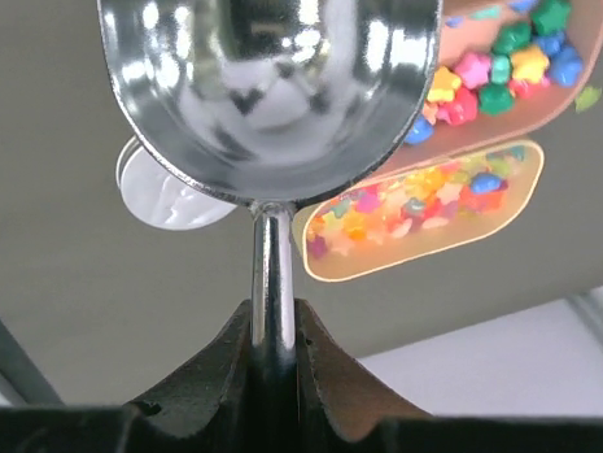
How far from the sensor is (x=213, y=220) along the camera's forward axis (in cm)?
35.8

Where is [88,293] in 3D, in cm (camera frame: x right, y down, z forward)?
(-16.5, 5.2, 38.8)

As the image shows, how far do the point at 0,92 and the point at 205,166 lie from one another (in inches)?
8.41

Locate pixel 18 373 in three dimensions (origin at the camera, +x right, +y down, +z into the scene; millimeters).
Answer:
(-254, 131, 443)

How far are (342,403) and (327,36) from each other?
0.226 feet

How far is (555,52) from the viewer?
32.7 centimetres

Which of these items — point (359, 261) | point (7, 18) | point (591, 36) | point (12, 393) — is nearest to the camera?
point (7, 18)

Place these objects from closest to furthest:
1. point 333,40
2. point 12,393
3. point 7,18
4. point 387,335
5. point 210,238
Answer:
point 333,40 → point 7,18 → point 210,238 → point 12,393 → point 387,335

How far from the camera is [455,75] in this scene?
324 millimetres

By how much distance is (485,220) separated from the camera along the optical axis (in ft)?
1.40

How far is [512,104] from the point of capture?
0.35m

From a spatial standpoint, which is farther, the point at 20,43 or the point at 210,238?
the point at 210,238

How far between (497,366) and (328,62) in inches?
26.07

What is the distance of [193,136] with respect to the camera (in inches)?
4.09

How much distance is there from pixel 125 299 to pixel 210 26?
13.52 inches

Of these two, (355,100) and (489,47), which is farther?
(489,47)

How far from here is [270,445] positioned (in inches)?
3.45

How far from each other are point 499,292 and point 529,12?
38.0cm

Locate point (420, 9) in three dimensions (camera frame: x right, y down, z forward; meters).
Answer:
(0.023, -0.043, 0.101)

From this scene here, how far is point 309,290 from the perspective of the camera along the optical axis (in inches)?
18.90

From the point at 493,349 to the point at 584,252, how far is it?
0.18 m

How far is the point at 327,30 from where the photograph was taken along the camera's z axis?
0.332 ft

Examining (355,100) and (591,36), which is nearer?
(355,100)
